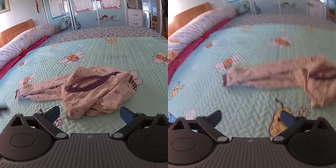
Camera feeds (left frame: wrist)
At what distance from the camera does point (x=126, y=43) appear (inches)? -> 24.5
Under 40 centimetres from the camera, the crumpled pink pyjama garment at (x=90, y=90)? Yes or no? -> Yes.
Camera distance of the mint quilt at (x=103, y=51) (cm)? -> 56.7
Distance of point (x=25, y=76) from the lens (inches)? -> 22.2
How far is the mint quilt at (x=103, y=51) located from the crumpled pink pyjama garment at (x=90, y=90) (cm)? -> 38.2
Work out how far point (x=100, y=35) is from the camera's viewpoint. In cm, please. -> 87.2
